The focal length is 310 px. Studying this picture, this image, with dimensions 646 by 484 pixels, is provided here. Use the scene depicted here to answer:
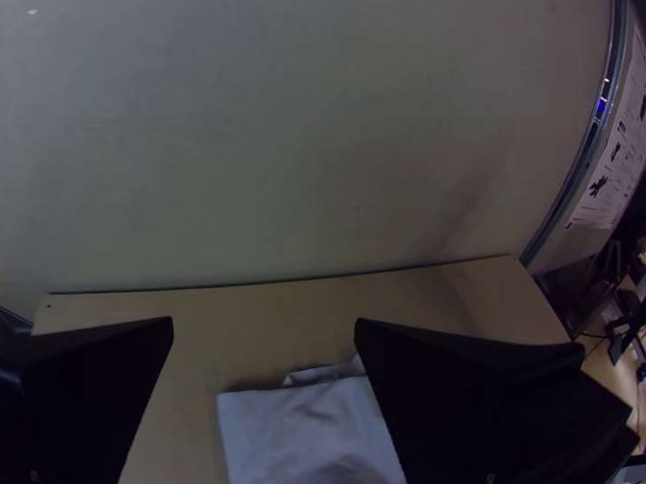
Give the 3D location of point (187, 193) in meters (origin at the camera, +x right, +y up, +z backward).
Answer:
(-0.193, 0.072, -0.413)

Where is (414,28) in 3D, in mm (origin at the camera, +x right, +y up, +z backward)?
(151, 311, -365)

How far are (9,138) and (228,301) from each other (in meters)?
0.449

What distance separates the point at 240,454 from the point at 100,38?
1.804 feet

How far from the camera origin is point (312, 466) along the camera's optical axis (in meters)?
0.335

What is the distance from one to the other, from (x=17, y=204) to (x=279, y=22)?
1.523ft

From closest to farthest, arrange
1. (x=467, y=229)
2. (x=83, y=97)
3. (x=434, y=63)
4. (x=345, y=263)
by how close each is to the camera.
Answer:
(x=83, y=97) → (x=434, y=63) → (x=345, y=263) → (x=467, y=229)

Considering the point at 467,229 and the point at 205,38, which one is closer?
the point at 205,38

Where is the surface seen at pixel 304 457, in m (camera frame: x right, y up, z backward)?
(-0.011, -0.286, -0.340)

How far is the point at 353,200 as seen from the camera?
0.528 metres

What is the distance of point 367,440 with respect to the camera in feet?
1.246

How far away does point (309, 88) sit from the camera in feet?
1.248

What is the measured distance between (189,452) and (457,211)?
2.178 ft

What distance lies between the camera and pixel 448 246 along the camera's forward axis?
2.335ft

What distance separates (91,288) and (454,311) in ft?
2.459

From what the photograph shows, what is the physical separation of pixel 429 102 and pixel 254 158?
0.981ft

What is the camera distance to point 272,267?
0.562 metres

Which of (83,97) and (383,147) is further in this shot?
(383,147)

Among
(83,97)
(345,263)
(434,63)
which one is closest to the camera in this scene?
(83,97)

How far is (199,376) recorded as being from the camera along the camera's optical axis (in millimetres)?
394

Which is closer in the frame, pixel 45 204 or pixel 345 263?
pixel 45 204

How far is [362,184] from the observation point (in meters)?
0.514

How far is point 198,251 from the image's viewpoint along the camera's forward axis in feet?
1.588
